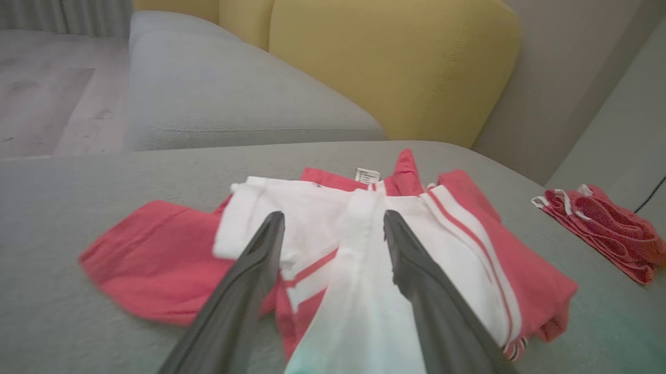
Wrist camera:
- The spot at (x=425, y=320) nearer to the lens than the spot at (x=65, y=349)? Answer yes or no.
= Yes.
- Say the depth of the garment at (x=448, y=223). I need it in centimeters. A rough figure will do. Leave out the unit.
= 15
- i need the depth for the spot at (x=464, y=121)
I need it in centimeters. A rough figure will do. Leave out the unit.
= 71
